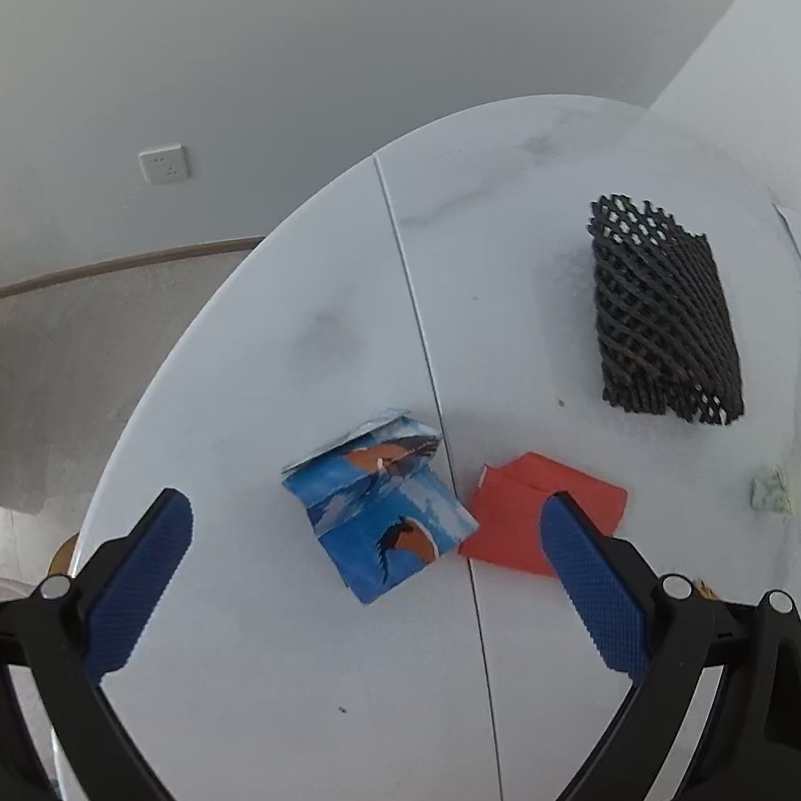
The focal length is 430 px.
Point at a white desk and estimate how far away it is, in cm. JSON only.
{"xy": [247, 415], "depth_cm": 16.9}
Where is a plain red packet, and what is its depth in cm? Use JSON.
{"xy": [519, 520], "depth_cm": 16.2}
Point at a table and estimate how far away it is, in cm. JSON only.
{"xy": [247, 662], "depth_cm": 13.9}
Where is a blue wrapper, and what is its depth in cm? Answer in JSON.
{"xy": [379, 513], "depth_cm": 14.4}
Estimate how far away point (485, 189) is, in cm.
22.7
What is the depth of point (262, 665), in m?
0.140
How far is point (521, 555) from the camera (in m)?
0.159
